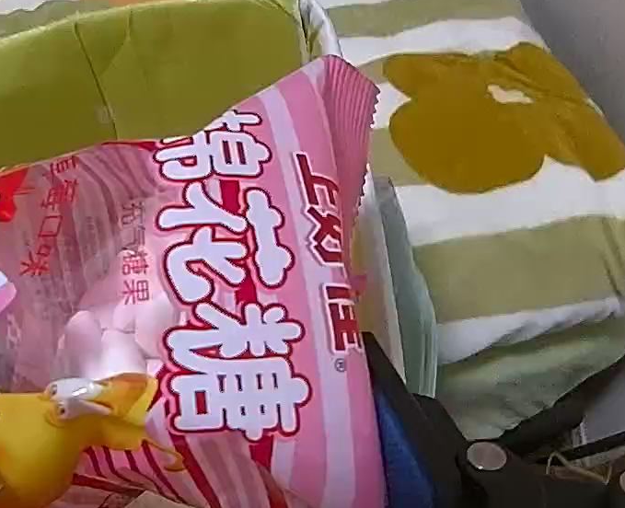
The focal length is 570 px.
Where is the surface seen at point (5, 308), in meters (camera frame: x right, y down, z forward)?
(-0.055, 0.011, 0.092)

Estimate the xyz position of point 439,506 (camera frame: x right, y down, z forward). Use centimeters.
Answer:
(2.1, 3.8, 7.8)

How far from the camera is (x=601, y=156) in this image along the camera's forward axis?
1.559 feet

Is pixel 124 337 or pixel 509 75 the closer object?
pixel 124 337

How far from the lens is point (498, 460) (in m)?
0.09

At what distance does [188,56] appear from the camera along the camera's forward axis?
0.28 m

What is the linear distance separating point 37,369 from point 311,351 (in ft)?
0.16

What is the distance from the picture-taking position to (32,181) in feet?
0.34

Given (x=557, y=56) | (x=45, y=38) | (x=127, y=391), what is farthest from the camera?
(x=557, y=56)

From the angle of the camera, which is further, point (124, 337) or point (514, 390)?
point (514, 390)

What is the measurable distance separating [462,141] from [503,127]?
0.153 feet

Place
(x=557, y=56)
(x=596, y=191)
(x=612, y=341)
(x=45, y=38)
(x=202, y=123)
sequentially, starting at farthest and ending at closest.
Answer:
(x=557, y=56)
(x=612, y=341)
(x=596, y=191)
(x=202, y=123)
(x=45, y=38)

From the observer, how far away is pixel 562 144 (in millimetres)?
489

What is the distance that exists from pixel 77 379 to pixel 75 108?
0.780ft

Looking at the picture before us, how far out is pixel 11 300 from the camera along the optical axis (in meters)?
0.09

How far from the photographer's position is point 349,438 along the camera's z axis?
3.77 inches

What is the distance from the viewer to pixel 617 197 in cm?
44.4

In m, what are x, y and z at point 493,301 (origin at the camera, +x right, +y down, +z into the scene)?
(0.153, 0.041, 0.454)

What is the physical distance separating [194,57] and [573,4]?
0.78 metres

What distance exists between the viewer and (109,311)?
0.10 metres

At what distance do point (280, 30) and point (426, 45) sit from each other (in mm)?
412

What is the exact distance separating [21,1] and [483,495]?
0.90 m

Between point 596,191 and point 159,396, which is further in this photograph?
point 596,191
